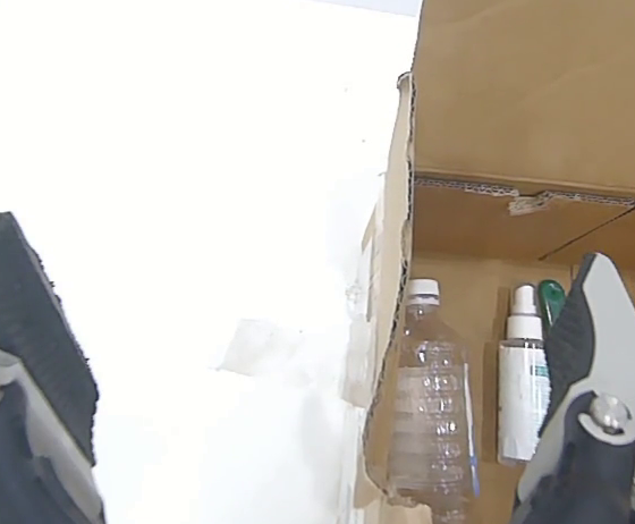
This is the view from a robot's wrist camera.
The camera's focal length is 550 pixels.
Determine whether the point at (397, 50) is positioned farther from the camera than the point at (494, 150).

yes

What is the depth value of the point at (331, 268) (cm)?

46.9

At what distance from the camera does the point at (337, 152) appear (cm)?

49.0

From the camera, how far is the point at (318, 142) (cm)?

49.1

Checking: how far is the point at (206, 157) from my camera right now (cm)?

48.4

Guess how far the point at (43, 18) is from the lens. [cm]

50.5

